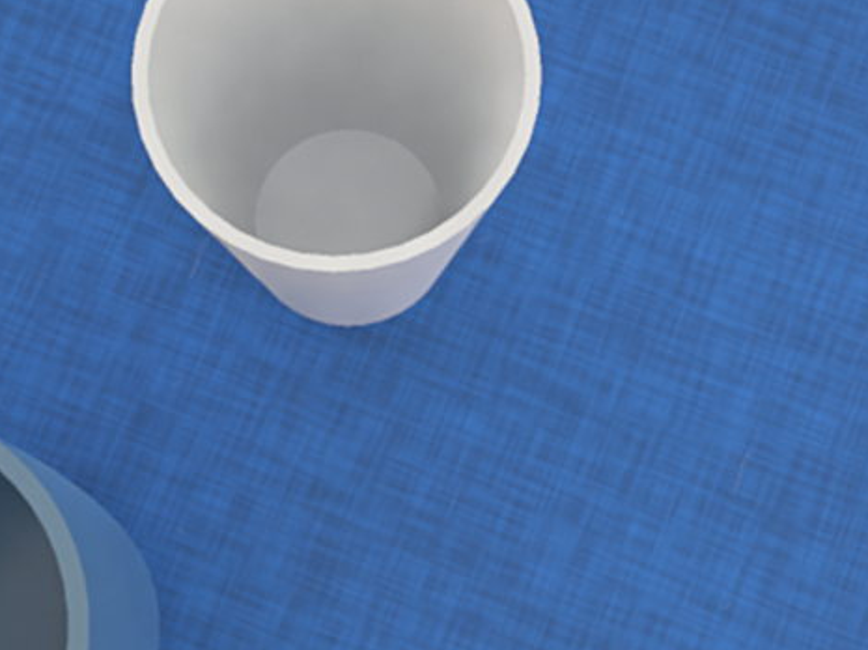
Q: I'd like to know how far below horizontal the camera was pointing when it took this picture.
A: Around 78 degrees.
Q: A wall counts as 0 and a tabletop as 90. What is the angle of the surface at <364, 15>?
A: Around 6 degrees.
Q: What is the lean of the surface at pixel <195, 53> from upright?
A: Around 7 degrees.
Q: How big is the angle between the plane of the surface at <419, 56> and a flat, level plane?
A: Around 84 degrees.
